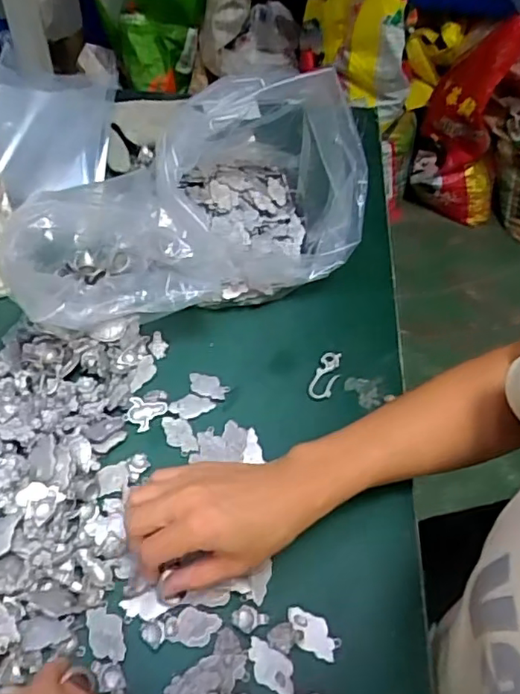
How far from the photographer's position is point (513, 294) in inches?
60.33

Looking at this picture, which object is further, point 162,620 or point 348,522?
point 348,522

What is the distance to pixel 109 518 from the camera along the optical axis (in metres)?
0.423

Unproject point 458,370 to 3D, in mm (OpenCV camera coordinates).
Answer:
(154, 17, 450)

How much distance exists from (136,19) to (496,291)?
4.113ft

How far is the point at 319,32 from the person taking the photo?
1.522 m

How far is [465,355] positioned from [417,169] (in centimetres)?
64.9

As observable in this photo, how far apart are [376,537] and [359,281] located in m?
0.264

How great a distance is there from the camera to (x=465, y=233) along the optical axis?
1.750 m

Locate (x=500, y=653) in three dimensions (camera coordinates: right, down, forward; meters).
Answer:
(0.106, 0.135, 0.265)

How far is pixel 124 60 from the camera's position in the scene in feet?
5.255

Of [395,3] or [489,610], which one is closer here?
[489,610]

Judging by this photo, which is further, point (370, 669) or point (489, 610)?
point (370, 669)

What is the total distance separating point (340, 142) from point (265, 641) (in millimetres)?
424

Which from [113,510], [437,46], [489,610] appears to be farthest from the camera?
[437,46]

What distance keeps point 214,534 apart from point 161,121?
20.92 inches

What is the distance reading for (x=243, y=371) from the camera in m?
0.520

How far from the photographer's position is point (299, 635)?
388mm

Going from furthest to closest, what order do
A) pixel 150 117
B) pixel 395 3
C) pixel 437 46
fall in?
1. pixel 437 46
2. pixel 395 3
3. pixel 150 117

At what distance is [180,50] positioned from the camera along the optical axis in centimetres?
154.8

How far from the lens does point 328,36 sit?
5.005 feet

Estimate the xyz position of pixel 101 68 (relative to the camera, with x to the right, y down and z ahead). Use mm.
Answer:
(-465, -820, 1634)

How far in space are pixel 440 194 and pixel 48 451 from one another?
1.625 metres
